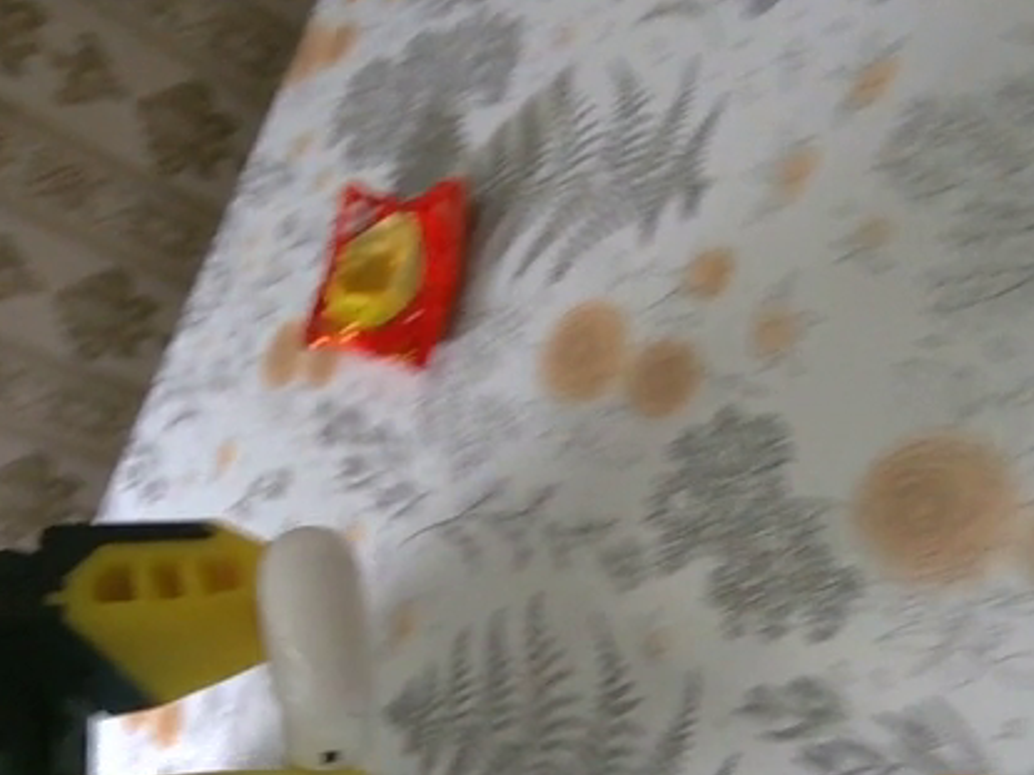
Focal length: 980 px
Moving the white earbud seen at column 310, row 584 the least distance sideways to touch a side border, which border, right or left, would it touch?
Answer:
Left.
If pixel size alone were used to judge real size, would that method underestimate or overestimate the white earbud seen at column 310, row 584 relative to the red foil snack packet seen at column 392, row 275?
Answer:
Overestimate.
